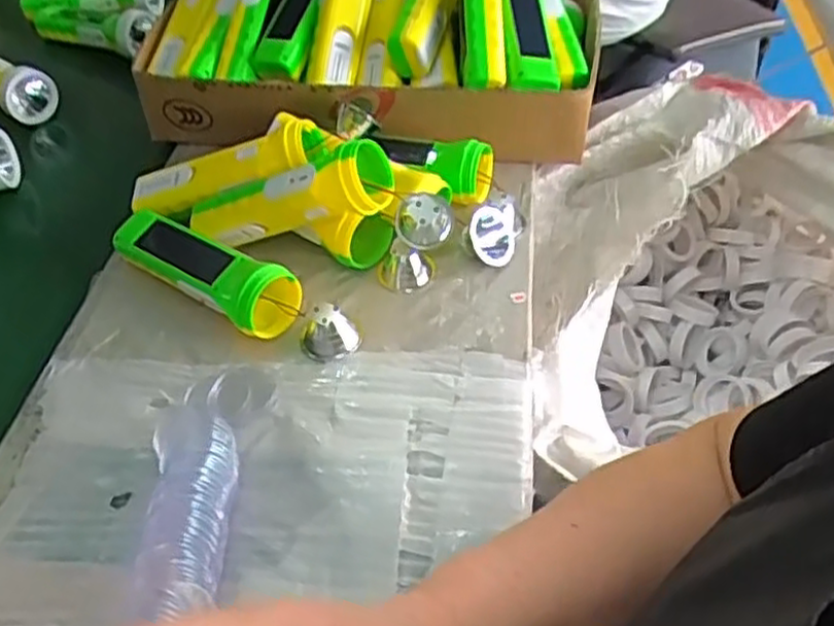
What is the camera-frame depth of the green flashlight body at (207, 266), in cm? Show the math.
Opposite edges: (128, 217), (295, 320)
True size parallel to the image plane ≈ 14.0 cm
Size in pixels = √((295 - 128)² + (320 - 217)²) = 196 px
Focal length ≈ 770 px
Distance = focal length × true size / size in pixels = 770 × 14.0 / 196 = 55.0 cm
